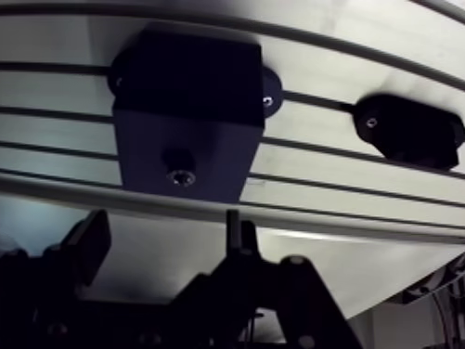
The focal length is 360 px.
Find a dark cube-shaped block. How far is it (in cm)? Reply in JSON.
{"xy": [186, 76], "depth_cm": 18.1}
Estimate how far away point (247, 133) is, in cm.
17.3
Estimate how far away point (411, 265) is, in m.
0.47
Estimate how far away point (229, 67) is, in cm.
19.1
